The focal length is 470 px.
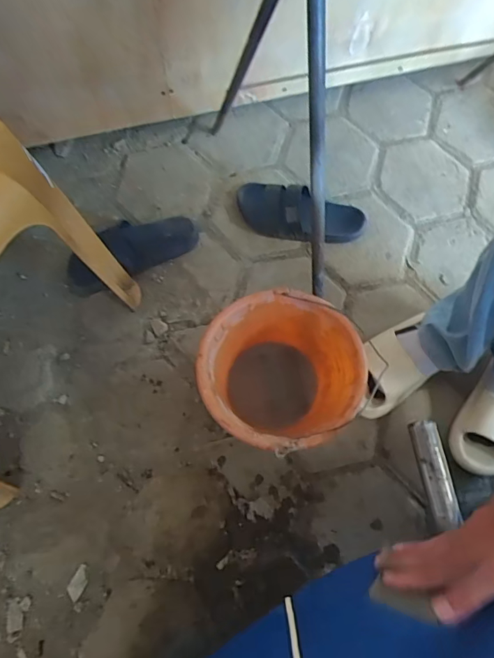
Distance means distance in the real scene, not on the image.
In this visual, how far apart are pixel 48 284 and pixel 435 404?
741 mm

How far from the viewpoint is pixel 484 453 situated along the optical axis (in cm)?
77.9

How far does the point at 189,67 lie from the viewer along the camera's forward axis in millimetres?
880

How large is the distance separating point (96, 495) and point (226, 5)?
848mm

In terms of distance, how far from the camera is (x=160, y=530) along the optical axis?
754mm

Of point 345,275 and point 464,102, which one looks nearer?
point 345,275

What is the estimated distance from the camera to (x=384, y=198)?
957 mm

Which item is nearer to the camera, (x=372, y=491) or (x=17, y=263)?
(x=372, y=491)

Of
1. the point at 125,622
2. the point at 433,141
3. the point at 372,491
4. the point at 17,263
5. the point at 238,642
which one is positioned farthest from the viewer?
the point at 433,141

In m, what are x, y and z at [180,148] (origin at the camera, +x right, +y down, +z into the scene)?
(-0.139, -0.378, 0.983)

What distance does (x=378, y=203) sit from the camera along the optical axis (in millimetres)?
947

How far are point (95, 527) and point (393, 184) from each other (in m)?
0.846

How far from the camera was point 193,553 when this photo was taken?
0.735 m

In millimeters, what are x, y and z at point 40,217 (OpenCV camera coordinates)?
(-234, -126, 535)

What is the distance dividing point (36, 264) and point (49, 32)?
0.387 metres

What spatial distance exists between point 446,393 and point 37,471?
71.0cm

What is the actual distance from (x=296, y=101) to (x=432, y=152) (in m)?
0.307

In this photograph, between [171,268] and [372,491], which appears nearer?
[372,491]

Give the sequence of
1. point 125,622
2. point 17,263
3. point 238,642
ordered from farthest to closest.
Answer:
point 17,263
point 125,622
point 238,642

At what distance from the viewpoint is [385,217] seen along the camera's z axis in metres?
0.935

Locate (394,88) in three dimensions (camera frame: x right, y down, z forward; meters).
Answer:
(0.326, -0.533, 1.042)

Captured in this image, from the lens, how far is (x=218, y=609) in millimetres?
714

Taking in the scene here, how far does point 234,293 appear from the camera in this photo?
89.4 centimetres
